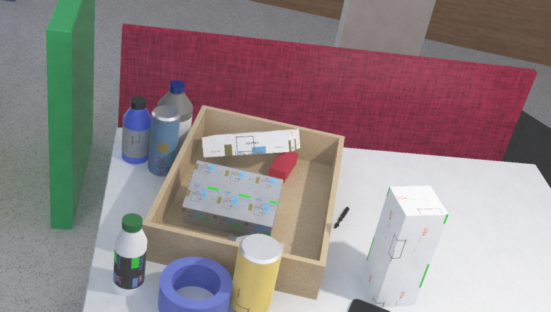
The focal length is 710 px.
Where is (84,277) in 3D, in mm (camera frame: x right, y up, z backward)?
(-611, -387, -2273)

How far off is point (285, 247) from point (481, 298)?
1.149ft

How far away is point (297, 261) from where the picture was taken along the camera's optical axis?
1131 millimetres

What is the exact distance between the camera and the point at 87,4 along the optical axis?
2.319 metres

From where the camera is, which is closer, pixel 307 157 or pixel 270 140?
pixel 270 140

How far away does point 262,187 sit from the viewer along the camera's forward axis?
1252 millimetres

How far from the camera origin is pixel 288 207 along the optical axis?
4.446 ft

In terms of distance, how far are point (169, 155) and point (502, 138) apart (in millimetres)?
887

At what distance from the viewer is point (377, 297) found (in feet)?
3.819

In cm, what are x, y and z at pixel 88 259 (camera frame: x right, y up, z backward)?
(-61.4, -33.9, -234.2)

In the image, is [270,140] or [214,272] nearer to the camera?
[214,272]

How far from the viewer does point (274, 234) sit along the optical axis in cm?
128.2

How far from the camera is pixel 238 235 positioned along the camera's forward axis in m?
1.265

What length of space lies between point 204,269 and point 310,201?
322 mm

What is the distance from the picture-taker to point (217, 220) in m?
1.236

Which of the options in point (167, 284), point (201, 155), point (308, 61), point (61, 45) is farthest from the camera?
point (61, 45)

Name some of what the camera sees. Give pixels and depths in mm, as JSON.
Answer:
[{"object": "can", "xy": [255, 273], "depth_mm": 1059}, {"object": "box", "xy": [403, 245], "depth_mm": 1102}]

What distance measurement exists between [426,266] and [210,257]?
1.142ft
